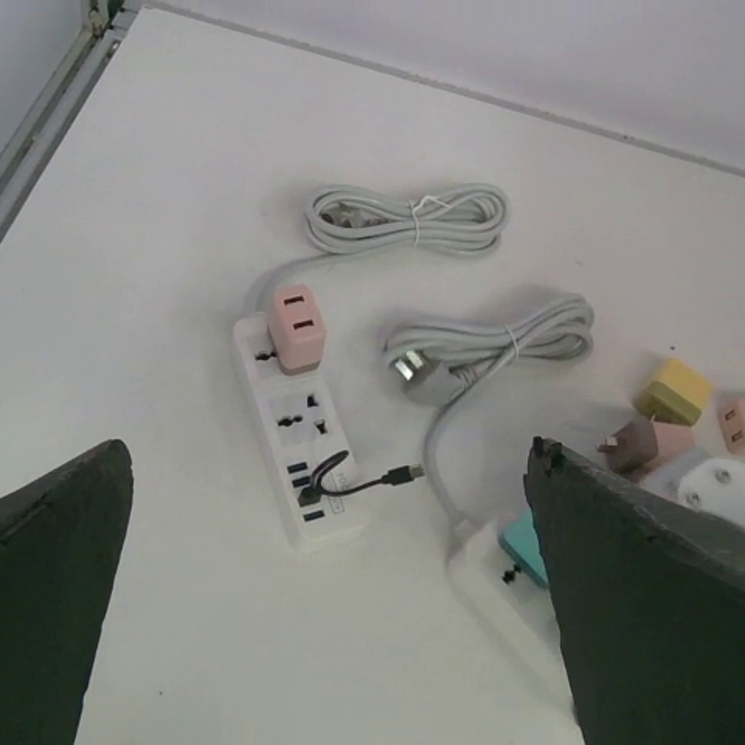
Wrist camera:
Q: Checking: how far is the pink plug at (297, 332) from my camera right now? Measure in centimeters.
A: 40.7cm
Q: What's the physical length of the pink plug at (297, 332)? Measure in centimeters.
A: 5.5cm
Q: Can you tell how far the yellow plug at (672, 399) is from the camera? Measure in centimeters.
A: 48.9cm
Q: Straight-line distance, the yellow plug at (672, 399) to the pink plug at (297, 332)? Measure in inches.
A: 11.3in
